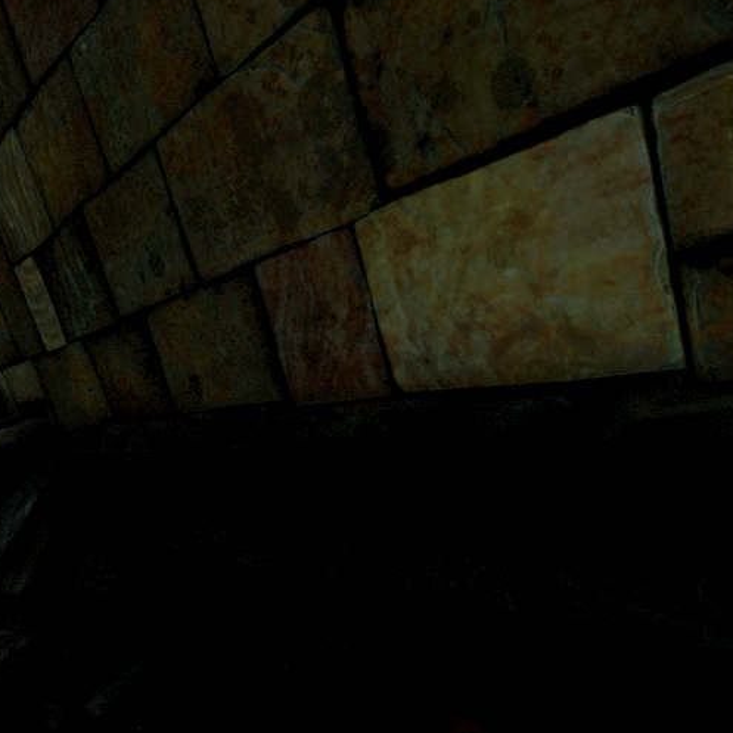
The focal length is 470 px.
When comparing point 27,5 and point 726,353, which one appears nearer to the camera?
point 726,353

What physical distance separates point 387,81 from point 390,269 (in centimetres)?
32

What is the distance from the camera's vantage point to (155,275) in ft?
4.64

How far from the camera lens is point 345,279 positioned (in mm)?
1016

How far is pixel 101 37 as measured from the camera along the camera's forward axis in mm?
1246

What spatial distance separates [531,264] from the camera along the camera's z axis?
31.1 inches

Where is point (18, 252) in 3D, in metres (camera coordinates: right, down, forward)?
(-1.44, -0.47, 1.93)

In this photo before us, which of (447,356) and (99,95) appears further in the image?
(99,95)

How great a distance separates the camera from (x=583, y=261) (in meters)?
0.75

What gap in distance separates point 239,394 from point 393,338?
0.57 metres

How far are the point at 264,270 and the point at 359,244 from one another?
0.96 feet

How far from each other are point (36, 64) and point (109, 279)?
67 cm

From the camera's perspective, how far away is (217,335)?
4.35ft

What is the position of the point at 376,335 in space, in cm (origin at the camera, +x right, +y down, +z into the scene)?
(2, -7, 101)

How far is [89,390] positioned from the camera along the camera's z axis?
75.8 inches

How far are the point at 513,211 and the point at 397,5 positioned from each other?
0.39 metres

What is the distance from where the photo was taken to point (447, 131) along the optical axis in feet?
2.65

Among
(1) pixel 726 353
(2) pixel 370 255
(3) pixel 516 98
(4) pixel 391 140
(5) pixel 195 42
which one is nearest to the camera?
(1) pixel 726 353

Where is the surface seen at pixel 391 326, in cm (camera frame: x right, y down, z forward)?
(5, -8, 98)

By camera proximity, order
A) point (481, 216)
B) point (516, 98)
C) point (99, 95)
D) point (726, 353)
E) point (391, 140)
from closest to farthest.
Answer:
point (726, 353), point (516, 98), point (481, 216), point (391, 140), point (99, 95)

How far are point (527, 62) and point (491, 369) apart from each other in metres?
0.49

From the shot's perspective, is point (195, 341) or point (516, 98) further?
point (195, 341)

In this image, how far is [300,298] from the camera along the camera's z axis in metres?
1.11
